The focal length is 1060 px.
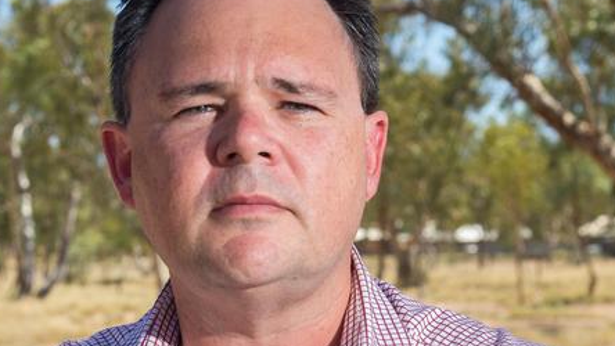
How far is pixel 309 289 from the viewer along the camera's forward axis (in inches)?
67.6

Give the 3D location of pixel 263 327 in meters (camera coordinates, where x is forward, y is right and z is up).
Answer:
(1.74, -0.07, -0.25)

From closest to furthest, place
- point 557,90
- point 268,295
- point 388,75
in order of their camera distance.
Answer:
1. point 268,295
2. point 557,90
3. point 388,75

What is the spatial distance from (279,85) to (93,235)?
166 ft

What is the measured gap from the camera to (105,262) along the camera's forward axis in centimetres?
5802

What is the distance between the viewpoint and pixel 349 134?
1.78 metres

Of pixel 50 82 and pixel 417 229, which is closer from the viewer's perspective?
pixel 50 82

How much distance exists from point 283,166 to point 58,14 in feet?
61.4

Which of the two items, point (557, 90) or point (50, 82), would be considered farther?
point (50, 82)

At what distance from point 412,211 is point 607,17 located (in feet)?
65.3

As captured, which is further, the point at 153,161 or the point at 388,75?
the point at 388,75

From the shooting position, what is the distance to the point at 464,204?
42065 millimetres

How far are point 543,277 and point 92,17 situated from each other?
103 ft

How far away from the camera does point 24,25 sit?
20.7m

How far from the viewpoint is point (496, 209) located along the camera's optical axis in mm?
49142

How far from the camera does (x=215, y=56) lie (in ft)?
5.66

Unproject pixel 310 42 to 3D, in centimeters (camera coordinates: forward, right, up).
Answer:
(179, 1, 22)

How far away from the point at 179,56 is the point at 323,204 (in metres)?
0.35

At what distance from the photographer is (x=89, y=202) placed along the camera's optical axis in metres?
35.4

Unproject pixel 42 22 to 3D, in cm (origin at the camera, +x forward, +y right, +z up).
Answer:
(1984, -501, 284)

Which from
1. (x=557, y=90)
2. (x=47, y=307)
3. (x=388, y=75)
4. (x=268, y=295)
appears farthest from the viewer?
(x=47, y=307)

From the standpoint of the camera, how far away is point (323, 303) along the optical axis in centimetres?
178

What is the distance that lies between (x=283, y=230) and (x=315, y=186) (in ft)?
0.33
